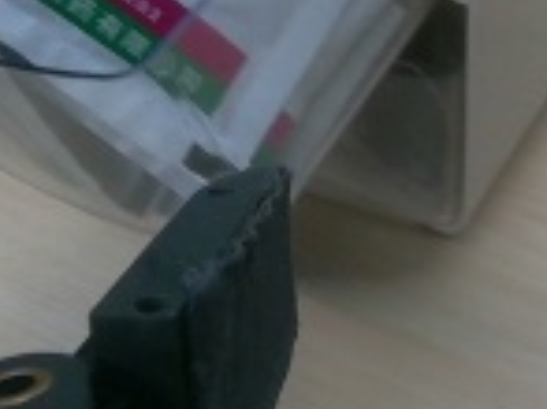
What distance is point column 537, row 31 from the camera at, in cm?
About 23.5 centimeters from the camera.
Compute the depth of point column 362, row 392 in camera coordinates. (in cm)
Roughly 23.6 centimeters.
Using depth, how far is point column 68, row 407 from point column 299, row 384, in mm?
Around 180 millimeters.
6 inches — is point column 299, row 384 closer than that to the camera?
No
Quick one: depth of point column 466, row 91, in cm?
Roughly 20.3 centimeters from the viewpoint.
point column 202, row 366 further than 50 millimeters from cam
Yes
